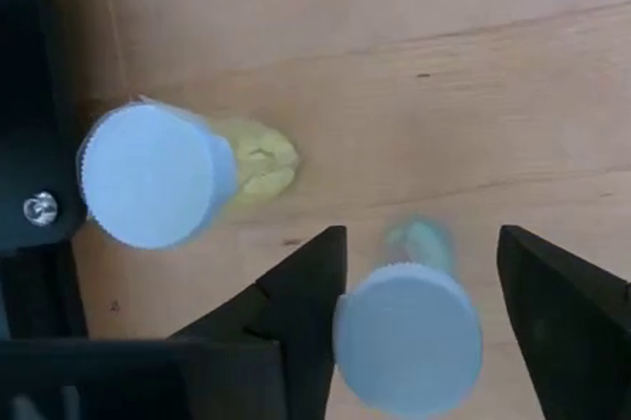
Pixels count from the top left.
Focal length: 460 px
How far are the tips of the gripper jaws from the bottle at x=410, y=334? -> About 0.034 m.
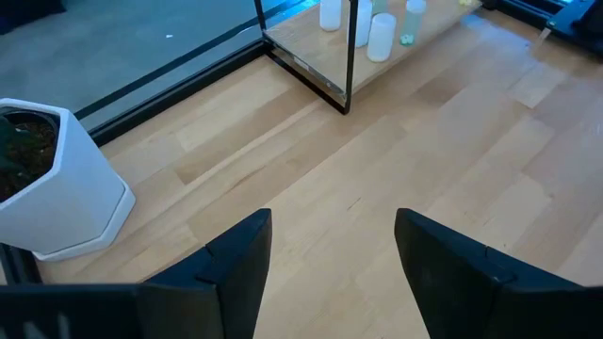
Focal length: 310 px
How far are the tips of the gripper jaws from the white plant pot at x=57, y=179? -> About 0.285 m.
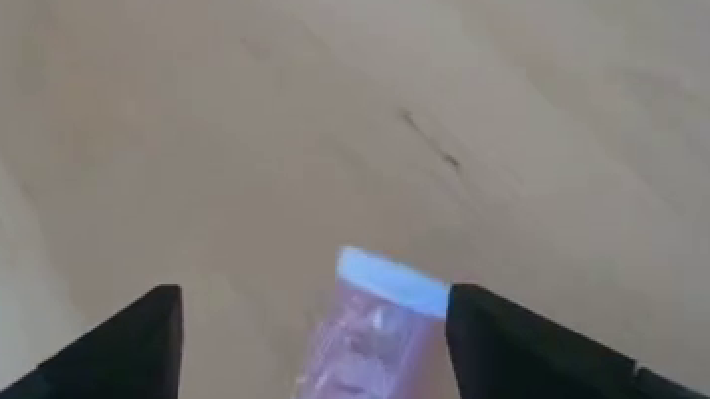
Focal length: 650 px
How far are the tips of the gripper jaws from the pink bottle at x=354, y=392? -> About 0.057 m.
